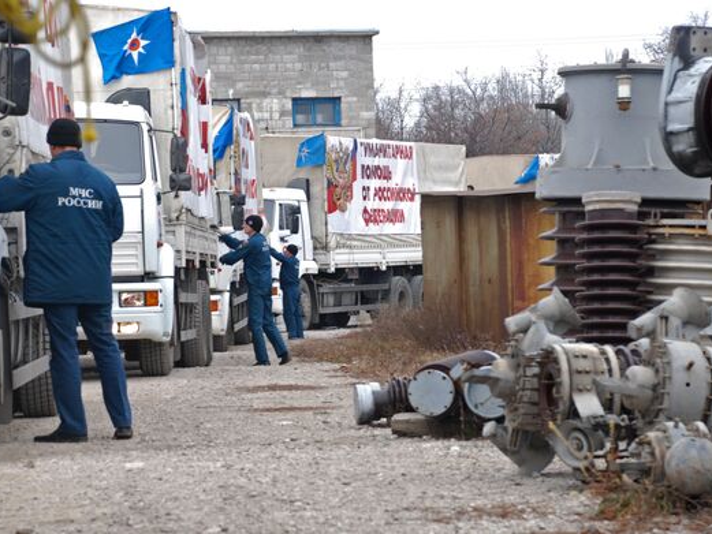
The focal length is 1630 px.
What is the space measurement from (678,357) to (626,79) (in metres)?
3.27

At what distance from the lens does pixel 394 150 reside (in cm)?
3846

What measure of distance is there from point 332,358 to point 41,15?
18.5 m

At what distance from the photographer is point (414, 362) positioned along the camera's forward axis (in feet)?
58.7

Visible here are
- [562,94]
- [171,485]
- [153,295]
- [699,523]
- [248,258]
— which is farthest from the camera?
[248,258]

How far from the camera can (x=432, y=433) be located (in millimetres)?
9995

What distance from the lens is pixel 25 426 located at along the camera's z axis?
1226 cm

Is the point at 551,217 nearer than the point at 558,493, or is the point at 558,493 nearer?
the point at 558,493

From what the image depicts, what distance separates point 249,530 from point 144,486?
165cm

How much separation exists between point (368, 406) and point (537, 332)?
2671mm

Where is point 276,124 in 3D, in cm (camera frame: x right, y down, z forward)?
(-310, -556, 6373)

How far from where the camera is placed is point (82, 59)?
9.25ft

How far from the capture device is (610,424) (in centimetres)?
728

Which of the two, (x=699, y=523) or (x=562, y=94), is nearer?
(x=699, y=523)

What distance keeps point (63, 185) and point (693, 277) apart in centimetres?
409

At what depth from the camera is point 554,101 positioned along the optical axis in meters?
10.7

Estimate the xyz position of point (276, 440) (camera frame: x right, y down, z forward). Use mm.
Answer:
(-524, 1148, 10764)

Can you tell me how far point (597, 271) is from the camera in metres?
9.45

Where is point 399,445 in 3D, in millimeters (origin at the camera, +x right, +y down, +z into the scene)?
(261, 1070, 9724)

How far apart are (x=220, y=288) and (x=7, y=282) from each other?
13151mm

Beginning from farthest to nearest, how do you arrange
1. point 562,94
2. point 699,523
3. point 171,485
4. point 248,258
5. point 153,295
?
point 248,258, point 153,295, point 562,94, point 171,485, point 699,523

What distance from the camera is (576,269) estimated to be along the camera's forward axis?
32.0ft

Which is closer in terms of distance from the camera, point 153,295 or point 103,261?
point 103,261
